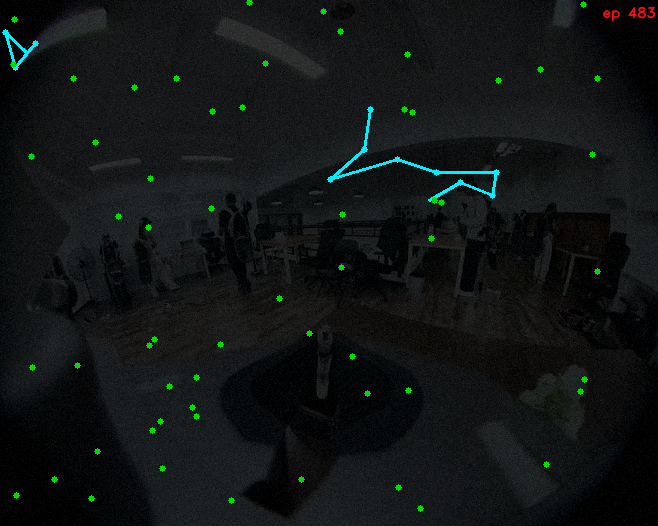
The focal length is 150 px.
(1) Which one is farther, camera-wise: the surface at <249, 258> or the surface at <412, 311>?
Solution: The surface at <249, 258>.
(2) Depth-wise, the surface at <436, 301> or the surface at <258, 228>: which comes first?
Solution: The surface at <436, 301>.
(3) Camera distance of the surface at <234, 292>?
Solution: 2.51m.
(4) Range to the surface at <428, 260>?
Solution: 3.49m.
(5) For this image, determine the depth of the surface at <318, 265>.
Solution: 2.41m.
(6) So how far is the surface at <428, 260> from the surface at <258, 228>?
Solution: 4.88m.
